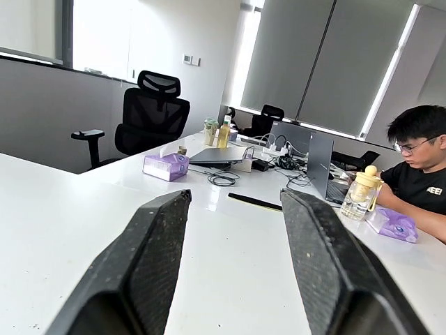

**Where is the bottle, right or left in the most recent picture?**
Right.

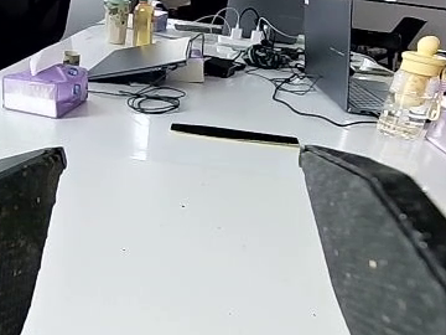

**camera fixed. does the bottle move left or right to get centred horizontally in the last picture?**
Left.

